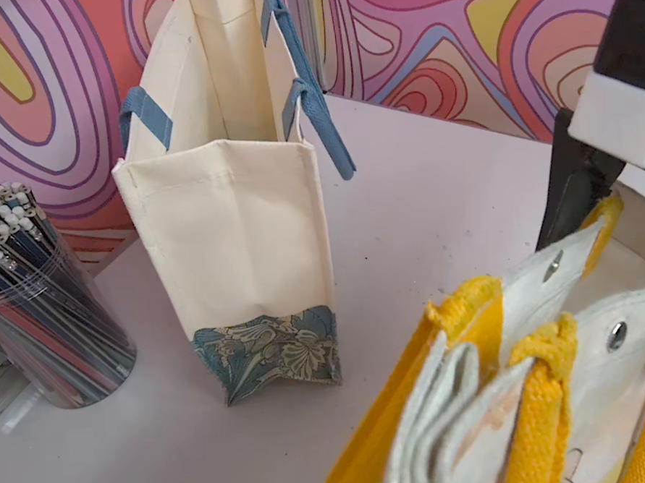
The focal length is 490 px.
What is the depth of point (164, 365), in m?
0.483
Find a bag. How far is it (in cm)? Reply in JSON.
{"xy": [216, 177], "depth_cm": 31.2}
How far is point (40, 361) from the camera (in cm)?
40.8
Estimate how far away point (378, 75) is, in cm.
85.8
